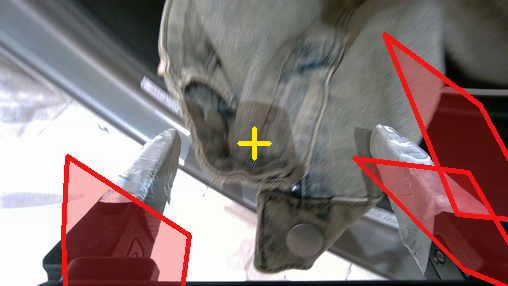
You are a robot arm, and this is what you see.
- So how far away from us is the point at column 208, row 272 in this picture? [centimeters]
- 47.6 centimeters
